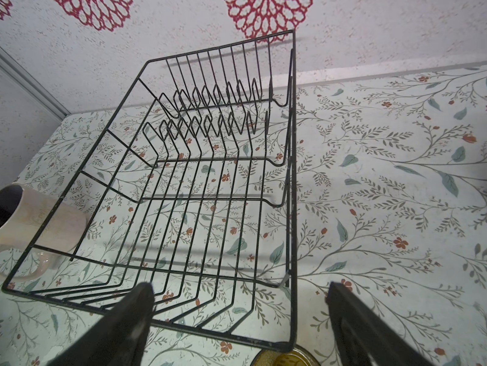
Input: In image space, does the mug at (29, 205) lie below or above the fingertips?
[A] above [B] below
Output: [A]
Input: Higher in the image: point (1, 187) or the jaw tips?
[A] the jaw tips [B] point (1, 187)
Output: [B]
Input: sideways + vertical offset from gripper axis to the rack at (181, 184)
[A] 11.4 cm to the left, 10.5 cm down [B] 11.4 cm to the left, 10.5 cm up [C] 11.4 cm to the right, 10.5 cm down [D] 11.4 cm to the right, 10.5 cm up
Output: [A]
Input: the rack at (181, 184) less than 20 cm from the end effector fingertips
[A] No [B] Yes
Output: [A]
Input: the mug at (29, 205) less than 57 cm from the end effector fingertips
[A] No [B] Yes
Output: [B]
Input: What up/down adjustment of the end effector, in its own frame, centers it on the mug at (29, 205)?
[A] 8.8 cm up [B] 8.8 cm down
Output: [B]
